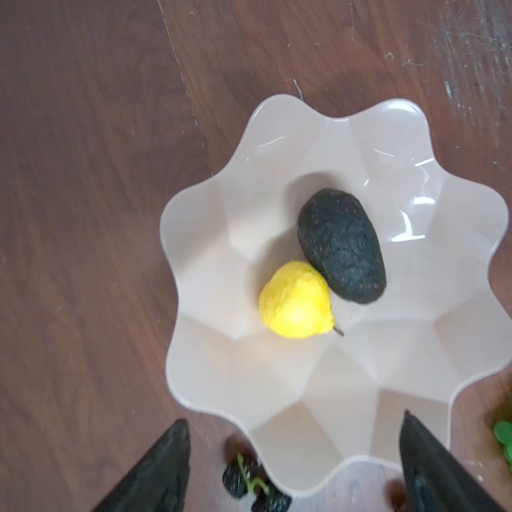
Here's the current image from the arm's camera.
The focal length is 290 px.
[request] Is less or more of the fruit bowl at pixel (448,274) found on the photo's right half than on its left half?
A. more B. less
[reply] A
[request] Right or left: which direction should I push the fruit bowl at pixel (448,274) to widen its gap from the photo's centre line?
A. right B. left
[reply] A
